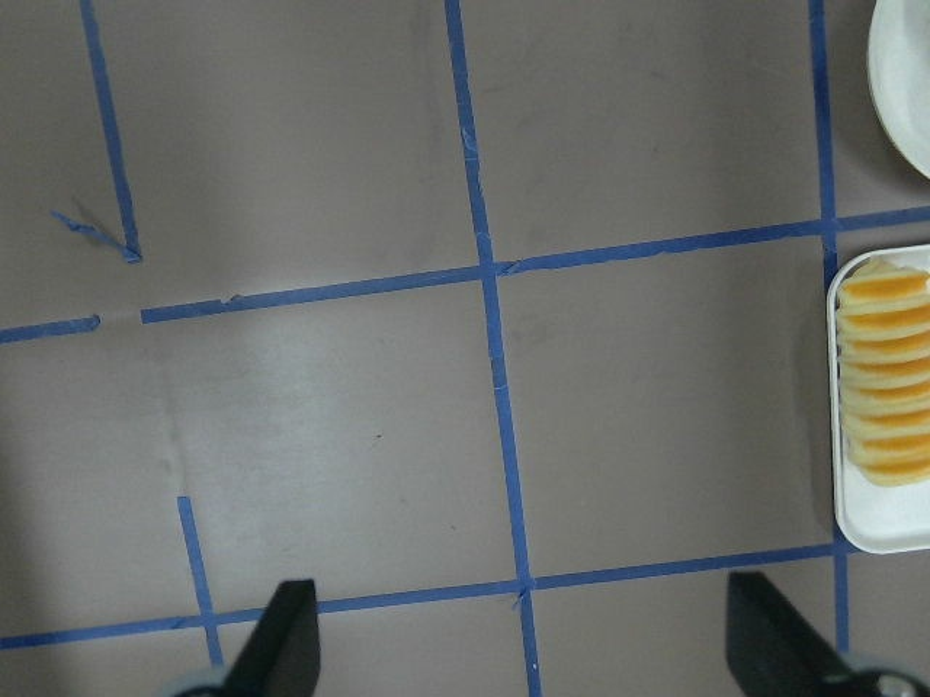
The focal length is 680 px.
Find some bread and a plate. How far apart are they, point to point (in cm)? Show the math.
Bread: at (882, 315), depth ≈ 43.4 cm
Plate: at (882, 519), depth ≈ 49.8 cm
Difference in the image plane ≈ 15.3 cm
Depth difference = 49.8 - 43.4 = 6.4 cm
Straight-line distance = sqrt(difference in the image plane^2 + depth difference^2) = sqrt(15.3^2 + 6.4^2) = 16.6 cm
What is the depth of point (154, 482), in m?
0.504
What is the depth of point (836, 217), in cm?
46.6
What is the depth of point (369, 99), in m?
0.458
